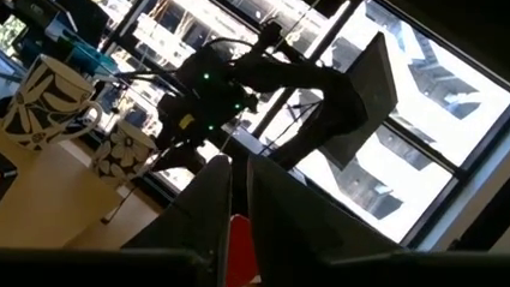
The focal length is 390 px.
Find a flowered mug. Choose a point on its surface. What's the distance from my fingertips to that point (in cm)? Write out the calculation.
Where the fingertips would meet: pixel (236, 169), depth: about 11.0 cm
Flowered mug: pixel (51, 101), depth: about 48.0 cm
Ahead = object depth - fingertip depth = 48.0 - 11.0 = 37.0 cm
Right of the fingertips: about -19.5 cm
Down from the fingertips: about -1.9 cm
Straight-line distance = sqrt(ahead^2 + right^2 + down^2) = sqrt(37.0^2 + (-19.5)^2 + (-1.9)^2) = 41.9 cm
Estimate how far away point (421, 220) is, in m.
3.17
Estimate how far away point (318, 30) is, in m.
3.14
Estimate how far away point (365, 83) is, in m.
1.16
